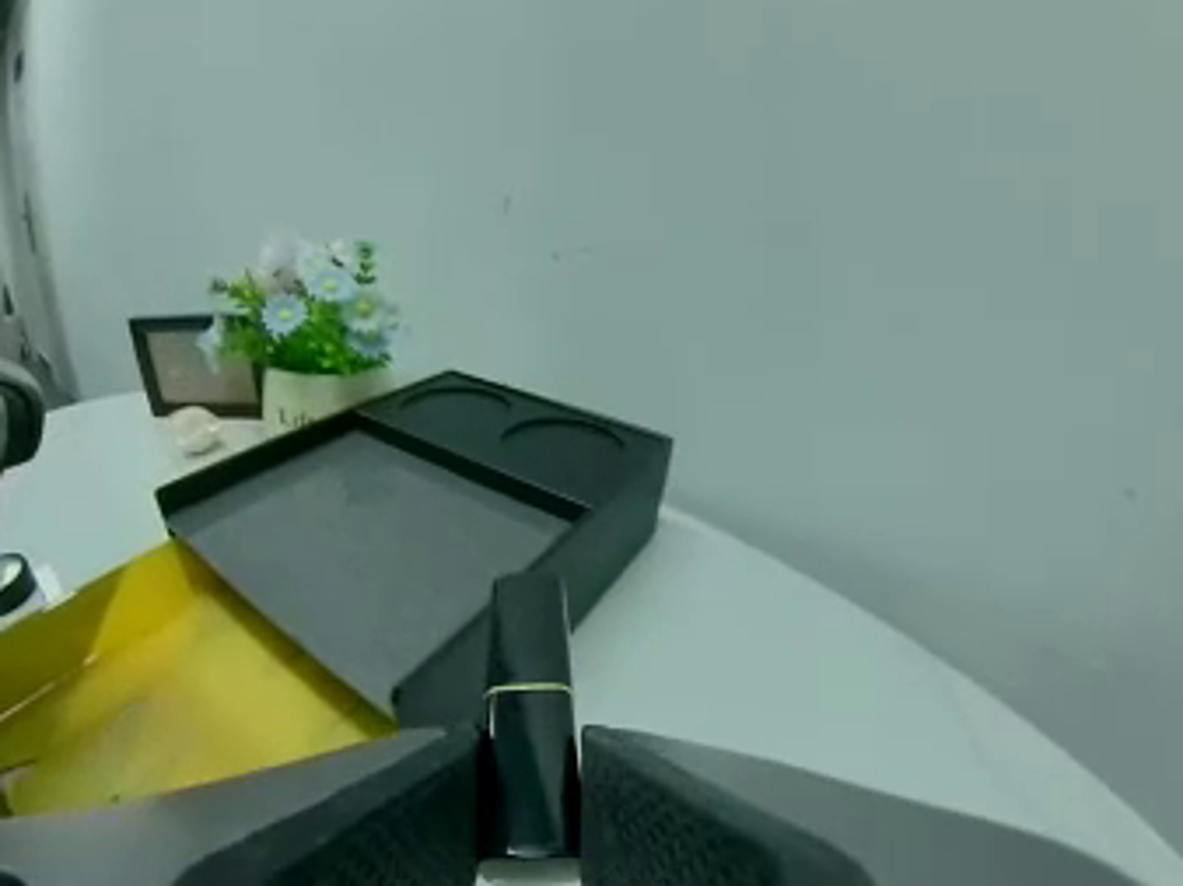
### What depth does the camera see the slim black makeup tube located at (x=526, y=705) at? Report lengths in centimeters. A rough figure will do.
Roughly 12 cm

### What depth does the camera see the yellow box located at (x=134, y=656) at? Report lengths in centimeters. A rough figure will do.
Roughly 25 cm

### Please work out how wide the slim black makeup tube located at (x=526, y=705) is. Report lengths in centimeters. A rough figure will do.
Roughly 2 cm

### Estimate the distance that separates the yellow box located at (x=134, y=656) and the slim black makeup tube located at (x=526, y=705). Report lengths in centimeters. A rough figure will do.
Roughly 26 cm

